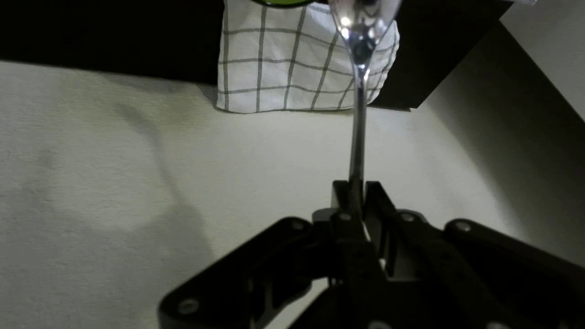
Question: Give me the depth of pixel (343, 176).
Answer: I'd say 41.3 centimeters.

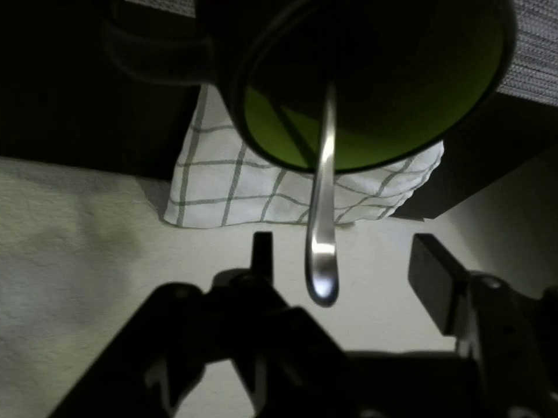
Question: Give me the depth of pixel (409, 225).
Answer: I'd say 49.2 centimeters.

